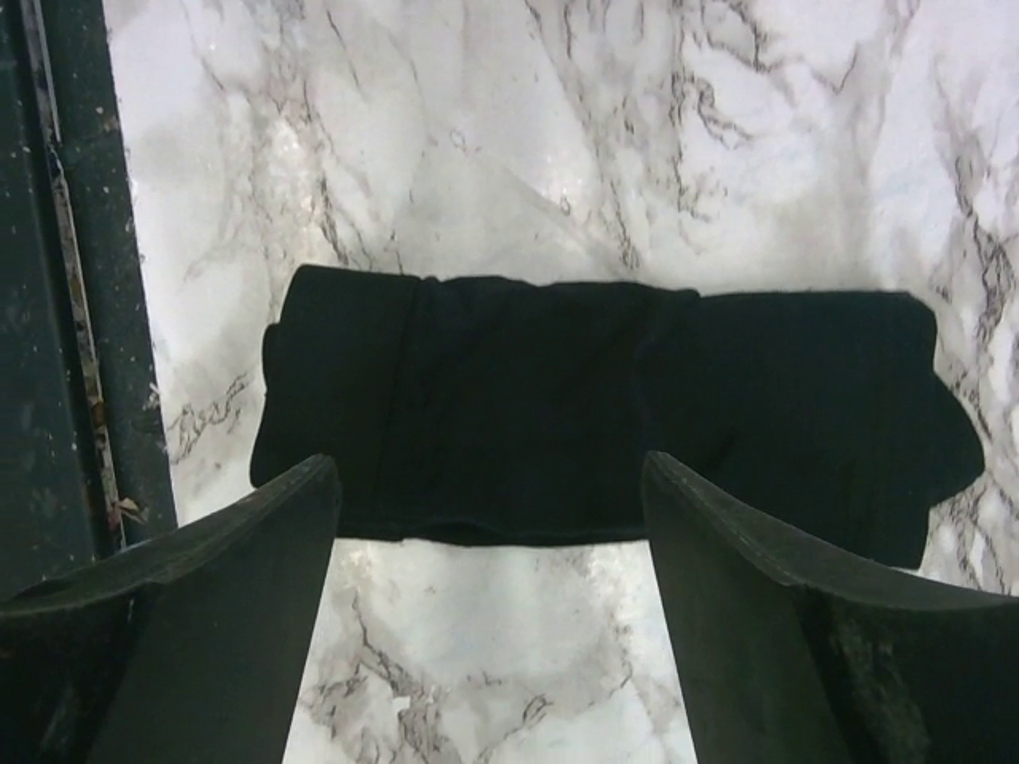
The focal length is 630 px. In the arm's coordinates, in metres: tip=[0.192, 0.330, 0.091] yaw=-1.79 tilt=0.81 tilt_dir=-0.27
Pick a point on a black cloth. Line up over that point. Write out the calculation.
Black cloth: at (486, 409)
Going straight down, the gripper lands at: (487, 438)
Error right in the picture: about 0.000 m
Error up in the picture: about 0.009 m
Picture right, in the arm's axes = (cos(yaw), sin(yaw)) = (cos(-1.79), sin(-1.79)) = (-0.217, -0.976)
Picture up, in the arm's axes = (-sin(yaw), cos(yaw)) = (0.976, -0.217)
Move = error right * picture right + error up * picture up = 0.000 * (-0.217, -0.976) + 0.009 * (0.976, -0.217) = (0.009, -0.002) m
Target = tip + move = (0.192, 0.330) + (0.009, -0.002) = (0.201, 0.328) m
Distance to move = sqrt(0.009^2 + (-0.002)^2) = 0.009 m
Lined up before the move (within 0.02 m)? 0.009 < 0.02, so yes
